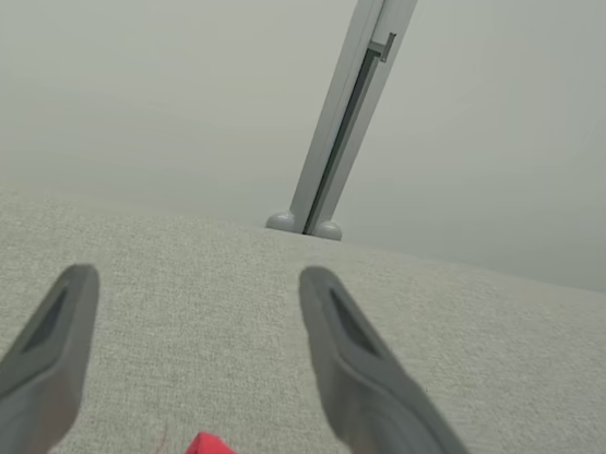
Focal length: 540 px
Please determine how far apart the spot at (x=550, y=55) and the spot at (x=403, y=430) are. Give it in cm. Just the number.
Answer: 76.2
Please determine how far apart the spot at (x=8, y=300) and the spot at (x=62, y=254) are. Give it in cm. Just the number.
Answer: 6.0
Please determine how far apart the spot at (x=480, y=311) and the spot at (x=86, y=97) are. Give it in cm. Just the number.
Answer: 54.7
